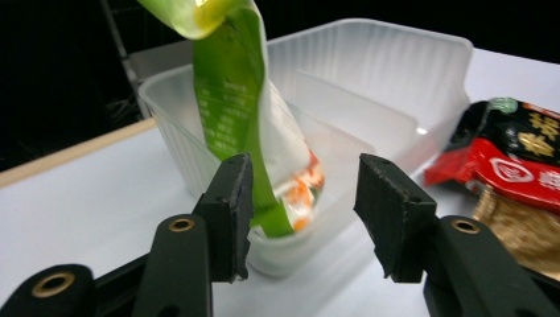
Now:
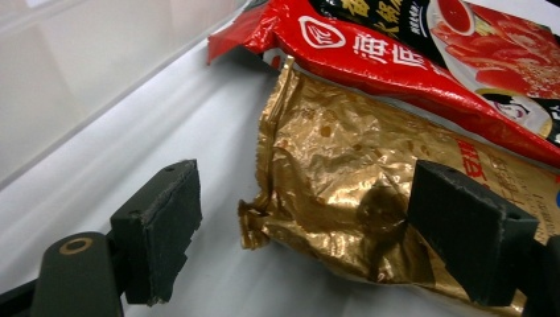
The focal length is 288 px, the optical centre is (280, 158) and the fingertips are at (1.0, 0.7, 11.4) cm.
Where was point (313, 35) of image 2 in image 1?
[503, 171]
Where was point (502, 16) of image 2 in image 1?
out of view
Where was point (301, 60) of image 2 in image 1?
[496, 188]
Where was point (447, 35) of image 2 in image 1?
out of view
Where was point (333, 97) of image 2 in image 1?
[526, 215]
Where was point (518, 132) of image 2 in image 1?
out of view
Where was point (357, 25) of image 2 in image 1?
[541, 164]
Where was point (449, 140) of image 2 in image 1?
out of view
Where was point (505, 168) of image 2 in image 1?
out of view
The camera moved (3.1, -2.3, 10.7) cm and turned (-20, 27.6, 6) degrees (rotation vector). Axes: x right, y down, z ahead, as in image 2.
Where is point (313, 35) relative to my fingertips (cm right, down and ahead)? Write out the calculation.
Same point in image 1: (503, 171)
Lens distortion: small, but there's too little parallax to triangulate reliably
Depth: about 14.2 cm
Right of the camera = (x - centre x) * depth / focal length = (313 - 280) * 14.2 / 288 = 1.6 cm
Down from the camera = (y - centre y) * depth / focal length = (35 - 158) * 14.2 / 288 = -6.1 cm
Offset = (right, down, depth) - fingertips = (1.6, -6.1, 14.2) - (1.0, 0.7, 11.4) = (0.6, -6.8, 2.8) cm
If I closed now, would that point be between the fingertips? no
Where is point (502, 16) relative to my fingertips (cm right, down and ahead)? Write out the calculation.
Same point in image 1: out of view, so can't triangulate
Depth: about 20.5 cm
Right of the camera: about 16.0 cm
Down from the camera: about -10.3 cm
Offset = (right, down, depth) - fingertips = (16.0, -10.3, 20.5) - (1.0, 0.7, 11.4) = (15.0, -11.0, 9.1) cm
If I closed now, would that point be between the fingertips? no
